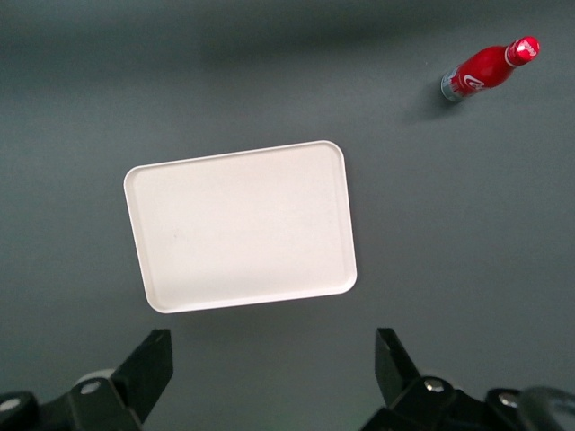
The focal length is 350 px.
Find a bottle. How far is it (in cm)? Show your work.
Position in the image: (490, 71)
Edge pixels: (479, 51), (500, 83)
Size in pixels = √((500 − 479)² + (83 − 51)²) = 38 px
Real size ≈ 5.1 cm
Depth = focal length × real size ÷ size in pixels = 350 × 5.1 ÷ 38 = 47.0 cm
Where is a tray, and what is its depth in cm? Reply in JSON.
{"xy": [241, 225], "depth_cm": 60.3}
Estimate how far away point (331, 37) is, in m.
0.557
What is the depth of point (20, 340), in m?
0.645
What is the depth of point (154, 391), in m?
0.124
